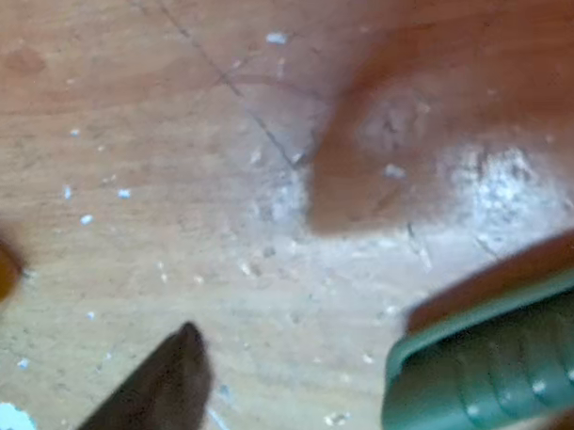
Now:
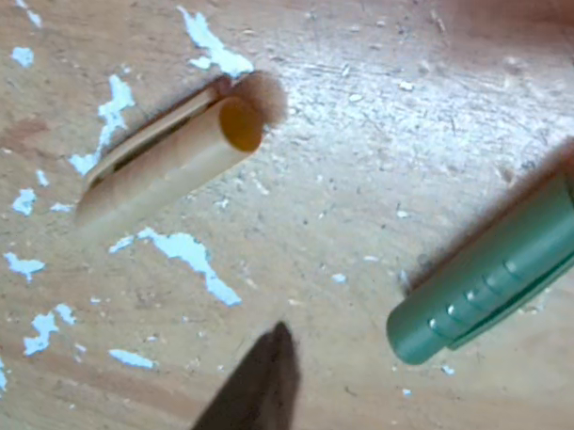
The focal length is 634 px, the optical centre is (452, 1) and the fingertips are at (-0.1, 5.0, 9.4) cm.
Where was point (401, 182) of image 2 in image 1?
[163, 303]
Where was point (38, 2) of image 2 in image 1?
out of view
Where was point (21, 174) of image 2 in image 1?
out of view
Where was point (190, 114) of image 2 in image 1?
out of view
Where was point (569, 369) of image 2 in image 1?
out of view
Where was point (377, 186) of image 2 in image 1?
[145, 312]
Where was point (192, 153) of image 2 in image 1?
out of view
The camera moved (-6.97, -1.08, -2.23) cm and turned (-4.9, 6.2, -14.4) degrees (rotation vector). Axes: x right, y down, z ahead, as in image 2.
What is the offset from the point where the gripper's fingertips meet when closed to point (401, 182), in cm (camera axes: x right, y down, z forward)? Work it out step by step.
In image 1: (163, 303)
Lens distortion: small
Without the rotation = (163, 303) rotated by (4.9, -6.2, 14.4) degrees = (24, 165)
Disparity in x = 24 - 401 = -377 px
Pixels from centre = 24 - 452 = -428 px
Depth = (focal length · move right - pixels from centre · move ahead) / disparity = (634 · (-6.97) - (-428) · (-2.23)) / (-377) = (-4418.98 - 954.44) / (-377) = -5373.42 / (-377) = 14.3 cm
Right of the camera ≈ -1.2 cm
Down from the camera ≈ 3.8 cm
Offset = (right, down, depth) - fingertips = (-1.2, 3.8, 14.3) - (-0.1, 5.0, 9.4) = (-1.1, -1.2, 4.9) cm
Would the fingertips close on that exact spot? no
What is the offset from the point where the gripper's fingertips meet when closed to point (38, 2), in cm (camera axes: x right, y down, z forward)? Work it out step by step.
In image 1: out of view, so can't triangulate
Depth ≈ 15.3 cm
Right of the camera = (x - centre x) · depth / focal length = (38 - 452) · 15.3 / 634 = -10.0 cm
Down from the camera = (y - centre y) · depth / focal length = (2 - 1) · 15.3 / 634 = 0.0 cm
Offset = (right, down, depth) - fingertips = (-10.0, 0.0, 15.3) - (-0.1, 5.0, 9.4) = (-9.9, -5.0, 5.9) cm
Would the fingertips close on that exact spot? no
